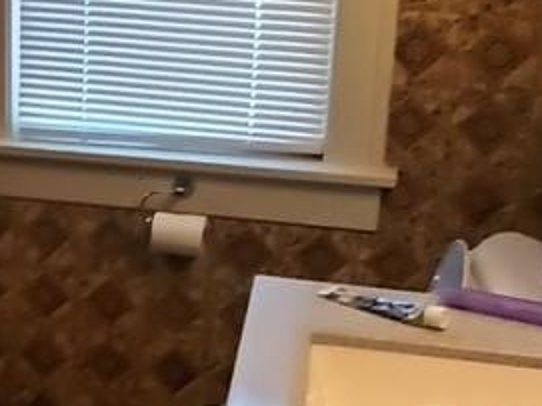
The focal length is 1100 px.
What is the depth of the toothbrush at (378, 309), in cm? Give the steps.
Edges: (323, 298), (446, 316)
Physical size parallel to the image plane ~ 17.9 cm
Size in the image = sqrt((446 - 323)**2 + (316 - 298)**2) = 124 px
Depth = focal length * physical size / size in the image = 1100 * 17.9 / 124 = 158.8 cm
